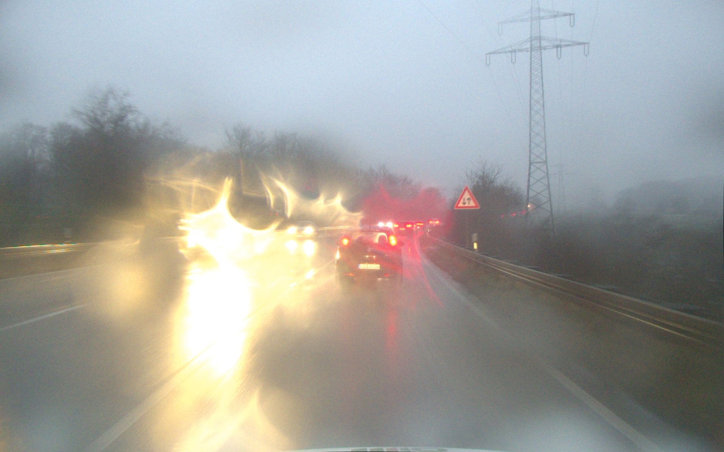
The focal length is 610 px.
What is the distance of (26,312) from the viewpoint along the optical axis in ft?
33.1

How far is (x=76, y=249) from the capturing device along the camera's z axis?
20.5 meters

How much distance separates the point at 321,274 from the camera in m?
13.6

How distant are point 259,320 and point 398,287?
15.8 feet

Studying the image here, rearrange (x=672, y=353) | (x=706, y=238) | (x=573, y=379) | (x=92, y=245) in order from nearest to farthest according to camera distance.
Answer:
1. (x=573, y=379)
2. (x=672, y=353)
3. (x=706, y=238)
4. (x=92, y=245)

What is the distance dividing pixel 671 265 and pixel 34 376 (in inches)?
503

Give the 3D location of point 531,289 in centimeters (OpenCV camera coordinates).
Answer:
(346, 136, 1291)

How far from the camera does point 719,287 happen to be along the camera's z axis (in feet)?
37.6

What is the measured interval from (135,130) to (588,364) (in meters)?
34.8

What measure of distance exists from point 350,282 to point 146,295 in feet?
14.2

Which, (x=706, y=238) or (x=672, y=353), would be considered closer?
(x=672, y=353)

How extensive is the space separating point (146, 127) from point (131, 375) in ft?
107

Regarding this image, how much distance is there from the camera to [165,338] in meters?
7.81

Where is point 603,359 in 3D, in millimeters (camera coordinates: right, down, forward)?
(2664, 1487, 6891)

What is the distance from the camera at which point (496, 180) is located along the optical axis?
791 inches

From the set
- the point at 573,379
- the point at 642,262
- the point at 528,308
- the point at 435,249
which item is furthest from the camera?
the point at 435,249

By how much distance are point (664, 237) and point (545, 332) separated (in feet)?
27.5

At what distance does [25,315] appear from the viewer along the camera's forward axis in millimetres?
9900

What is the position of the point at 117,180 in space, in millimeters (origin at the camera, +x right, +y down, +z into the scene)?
(-15149, -2410, 36822)

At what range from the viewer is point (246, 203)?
5491 centimetres

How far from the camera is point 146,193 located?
127 feet

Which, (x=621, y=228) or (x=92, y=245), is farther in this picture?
(x=92, y=245)

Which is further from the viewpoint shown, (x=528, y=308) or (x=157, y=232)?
(x=157, y=232)
